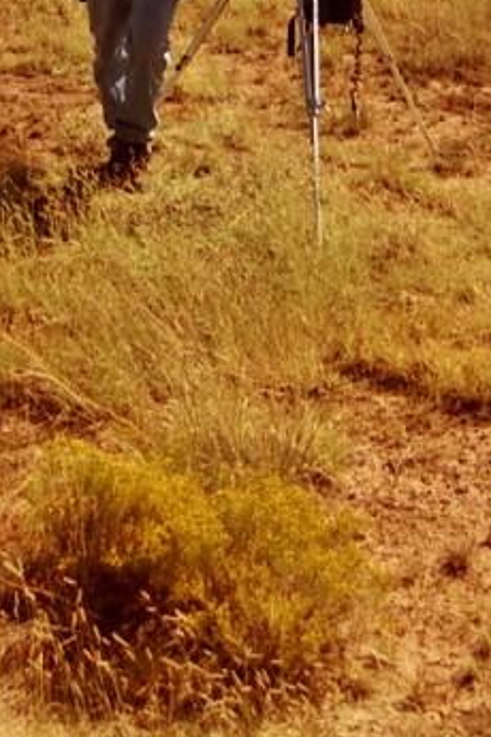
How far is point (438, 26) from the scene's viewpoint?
8633mm

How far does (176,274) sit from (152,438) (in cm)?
105

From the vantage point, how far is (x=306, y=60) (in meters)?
5.59

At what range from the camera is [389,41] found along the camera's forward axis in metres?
8.46

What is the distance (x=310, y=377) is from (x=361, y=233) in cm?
121

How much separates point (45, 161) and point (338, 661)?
392 cm

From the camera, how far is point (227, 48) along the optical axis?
8694 mm

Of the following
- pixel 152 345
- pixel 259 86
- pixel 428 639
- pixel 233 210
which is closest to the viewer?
pixel 428 639

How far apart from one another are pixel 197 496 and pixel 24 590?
1.62 ft

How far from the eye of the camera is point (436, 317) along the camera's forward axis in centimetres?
502

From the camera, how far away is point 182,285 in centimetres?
492

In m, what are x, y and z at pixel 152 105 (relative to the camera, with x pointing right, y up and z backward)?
(-0.41, 1.17, -5.98)

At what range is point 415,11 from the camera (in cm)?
889

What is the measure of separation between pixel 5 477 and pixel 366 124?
379 cm

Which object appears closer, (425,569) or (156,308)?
(425,569)

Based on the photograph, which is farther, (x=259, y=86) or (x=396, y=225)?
(x=259, y=86)

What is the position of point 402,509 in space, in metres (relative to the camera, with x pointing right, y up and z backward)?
(0.45, -0.40, -4.05)

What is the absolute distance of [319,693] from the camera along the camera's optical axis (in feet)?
10.8

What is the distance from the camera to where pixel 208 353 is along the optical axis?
463 centimetres

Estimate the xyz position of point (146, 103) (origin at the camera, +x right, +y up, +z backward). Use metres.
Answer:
(-0.44, 1.18, -5.94)

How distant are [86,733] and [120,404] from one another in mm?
1433

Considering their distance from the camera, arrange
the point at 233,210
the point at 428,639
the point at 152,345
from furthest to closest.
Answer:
the point at 233,210
the point at 152,345
the point at 428,639

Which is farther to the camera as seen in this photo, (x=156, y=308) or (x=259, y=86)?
(x=259, y=86)
